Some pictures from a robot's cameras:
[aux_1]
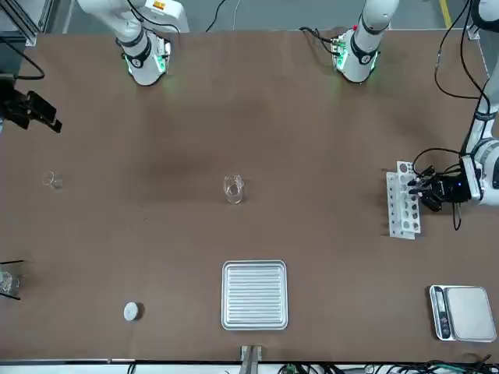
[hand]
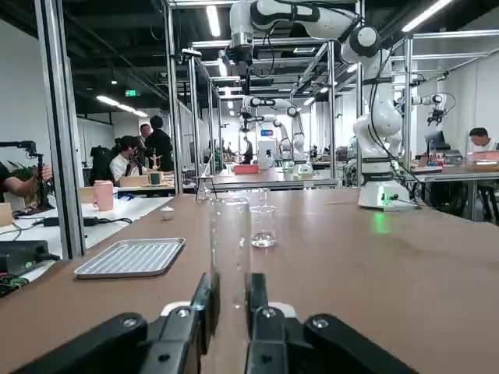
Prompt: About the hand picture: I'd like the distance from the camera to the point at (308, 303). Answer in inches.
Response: ~19.2 inches

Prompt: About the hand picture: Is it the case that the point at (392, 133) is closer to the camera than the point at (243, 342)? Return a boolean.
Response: False

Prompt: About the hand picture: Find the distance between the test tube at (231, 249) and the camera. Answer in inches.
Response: ~5.2 inches

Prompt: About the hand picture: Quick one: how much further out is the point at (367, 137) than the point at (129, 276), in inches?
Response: ~24.6 inches

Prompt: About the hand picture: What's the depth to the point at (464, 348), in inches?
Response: ~14.2 inches

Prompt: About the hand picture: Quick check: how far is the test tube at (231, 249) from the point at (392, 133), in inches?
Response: ~46.5 inches

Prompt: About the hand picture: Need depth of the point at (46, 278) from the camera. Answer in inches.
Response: ~25.0 inches

